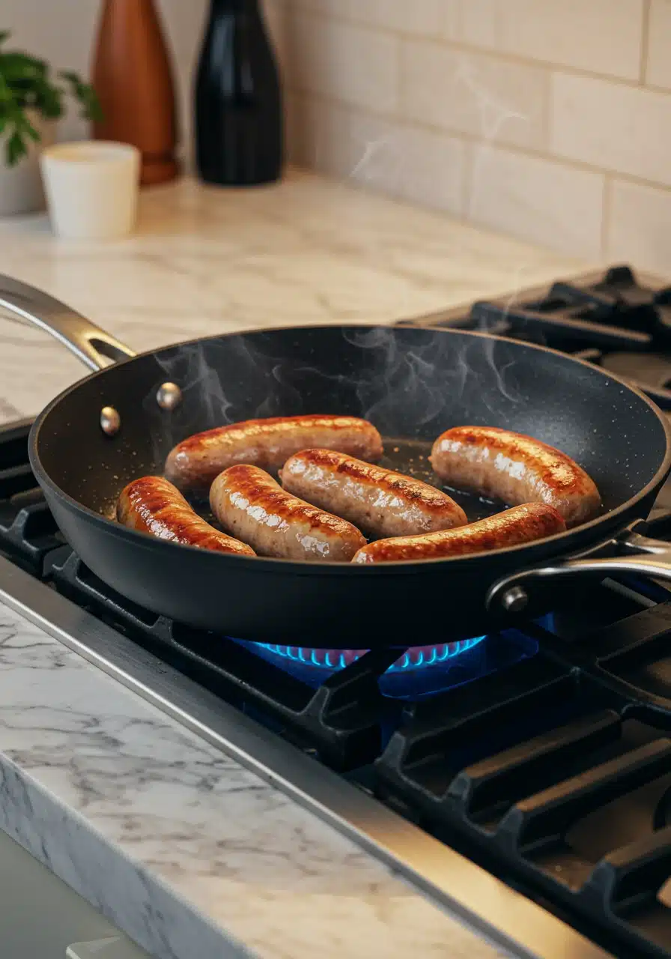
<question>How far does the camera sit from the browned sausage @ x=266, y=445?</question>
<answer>1.113 metres</answer>
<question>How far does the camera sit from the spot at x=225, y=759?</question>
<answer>0.918 metres</answer>
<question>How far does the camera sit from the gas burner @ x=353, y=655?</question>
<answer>0.989 metres</answer>
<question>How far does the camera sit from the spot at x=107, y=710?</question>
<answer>0.949 metres</answer>
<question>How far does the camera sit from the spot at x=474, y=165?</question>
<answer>1.621 metres</answer>
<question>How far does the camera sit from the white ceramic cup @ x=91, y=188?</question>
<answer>1.571 metres</answer>
